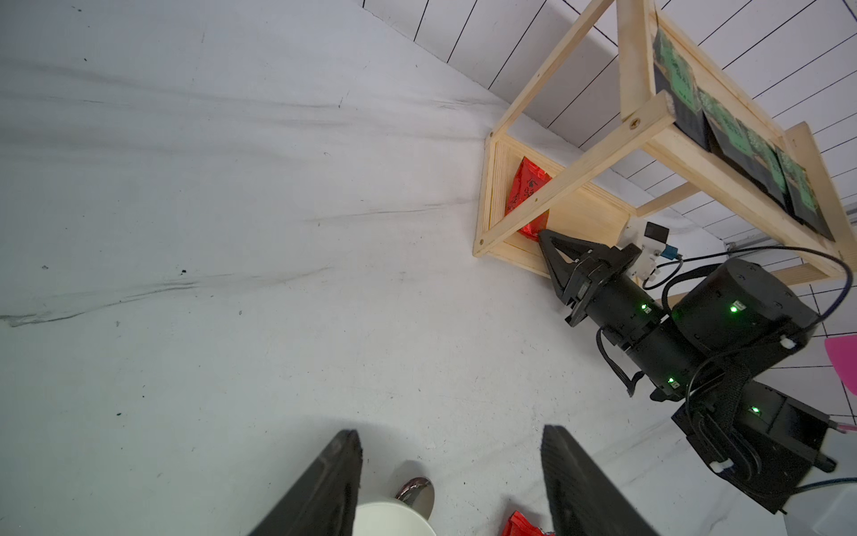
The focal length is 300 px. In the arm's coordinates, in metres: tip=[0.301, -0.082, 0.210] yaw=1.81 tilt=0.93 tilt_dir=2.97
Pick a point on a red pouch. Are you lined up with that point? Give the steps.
Red pouch: at (531, 177)
Going straight down, the gripper lands at: (336, 408)
Gap right in the picture: about 0.208 m
Gap up in the picture: about 0.257 m
Picture right, in the arm's axes = (cos(yaw), sin(yaw)) = (cos(1.81), sin(1.81)) = (-0.237, 0.972)
Picture up, in the arm's axes = (-sin(yaw), cos(yaw)) = (-0.972, -0.237)
Move = gap right * picture right + gap up * picture up = 0.208 * (-0.237, 0.972) + 0.257 * (-0.972, -0.237) = (-0.299, 0.141) m
Target = tip + move = (0.301, -0.082) + (-0.299, 0.141) = (0.002, 0.059) m
Distance to move = sqrt((-0.299)^2 + 0.141^2) = 0.331 m
Lined up (within 0.02 m)? 0.331 >= 0.02, so no
